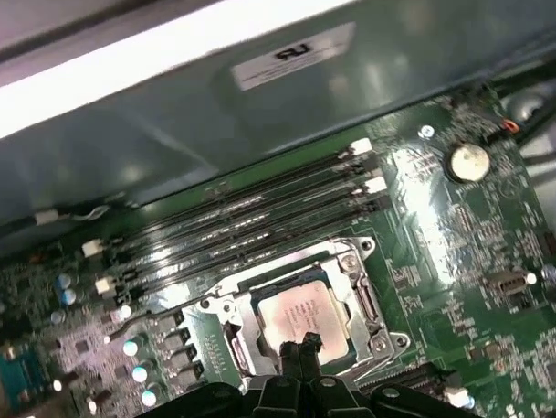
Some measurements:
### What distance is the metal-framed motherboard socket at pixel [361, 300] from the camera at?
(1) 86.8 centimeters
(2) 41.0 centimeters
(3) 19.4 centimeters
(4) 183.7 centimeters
(3) 19.4 centimeters

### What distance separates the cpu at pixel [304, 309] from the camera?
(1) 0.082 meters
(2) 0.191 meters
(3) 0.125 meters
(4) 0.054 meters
(2) 0.191 meters

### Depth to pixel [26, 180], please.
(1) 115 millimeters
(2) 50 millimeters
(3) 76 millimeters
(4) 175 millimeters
(1) 115 millimeters

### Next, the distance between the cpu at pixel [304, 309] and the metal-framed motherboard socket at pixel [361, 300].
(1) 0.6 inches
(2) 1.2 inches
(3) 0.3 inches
(2) 1.2 inches

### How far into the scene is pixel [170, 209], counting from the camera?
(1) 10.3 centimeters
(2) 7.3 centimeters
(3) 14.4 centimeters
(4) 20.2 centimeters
(4) 20.2 centimeters

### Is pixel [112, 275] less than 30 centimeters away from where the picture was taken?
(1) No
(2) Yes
(2) Yes

